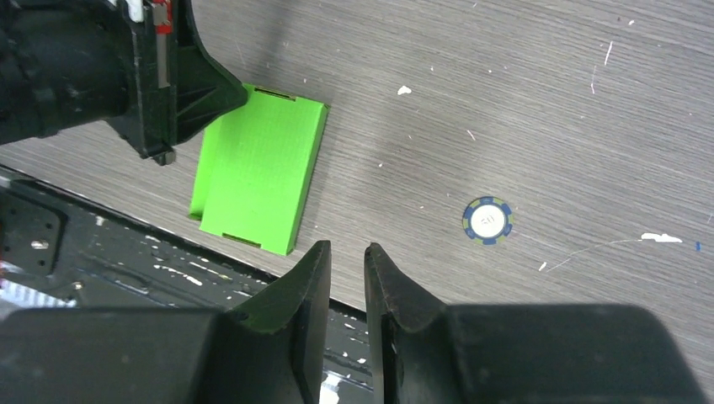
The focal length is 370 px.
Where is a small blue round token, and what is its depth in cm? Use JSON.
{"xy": [487, 220], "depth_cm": 29.9}
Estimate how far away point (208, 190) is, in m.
0.327
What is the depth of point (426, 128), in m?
0.297
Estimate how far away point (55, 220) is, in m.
0.349
